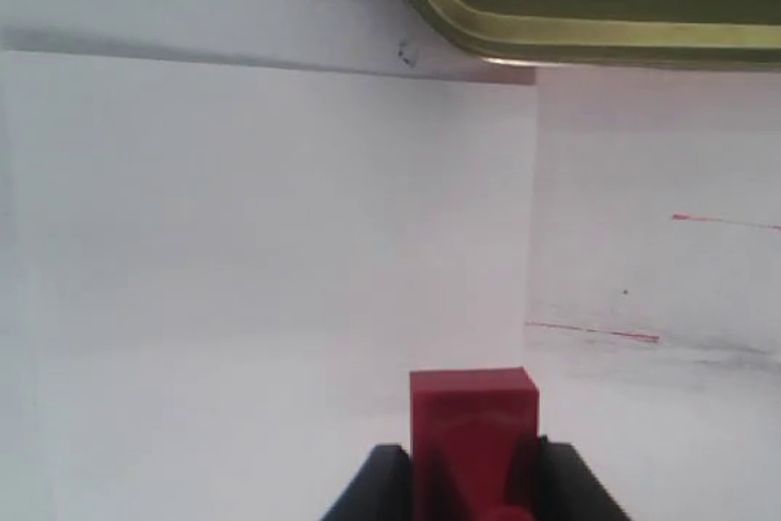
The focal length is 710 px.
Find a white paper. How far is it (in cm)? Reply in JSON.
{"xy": [256, 243], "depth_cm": 16.1}
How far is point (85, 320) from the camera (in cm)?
16.1
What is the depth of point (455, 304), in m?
0.169
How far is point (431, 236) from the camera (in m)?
0.164
